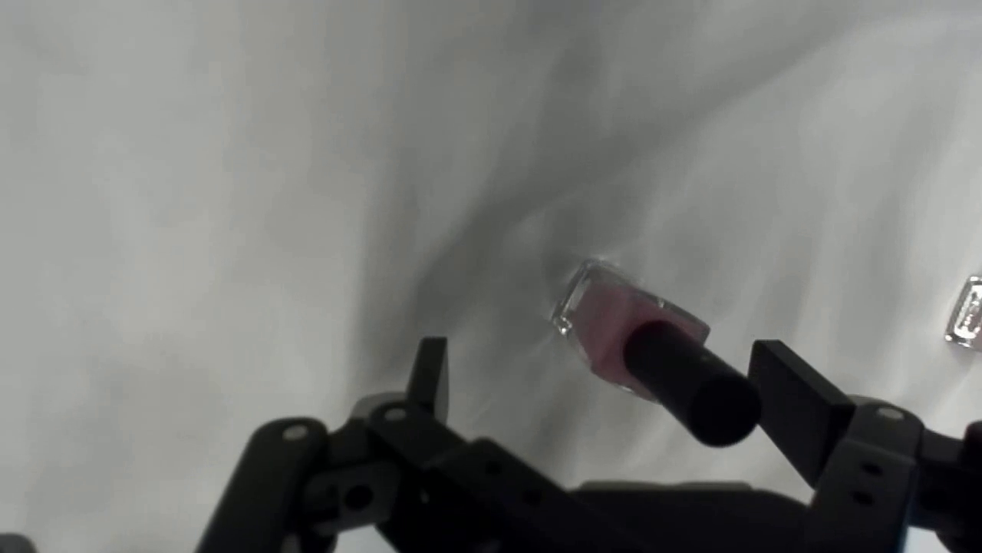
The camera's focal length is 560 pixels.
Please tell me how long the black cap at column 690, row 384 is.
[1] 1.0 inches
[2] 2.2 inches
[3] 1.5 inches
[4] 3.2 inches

[3]

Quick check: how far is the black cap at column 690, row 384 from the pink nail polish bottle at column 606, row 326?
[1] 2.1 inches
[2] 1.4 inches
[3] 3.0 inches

[2]

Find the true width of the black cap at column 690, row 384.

0.7 inches

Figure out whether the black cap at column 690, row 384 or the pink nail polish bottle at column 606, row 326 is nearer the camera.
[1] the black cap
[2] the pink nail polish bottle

[1]

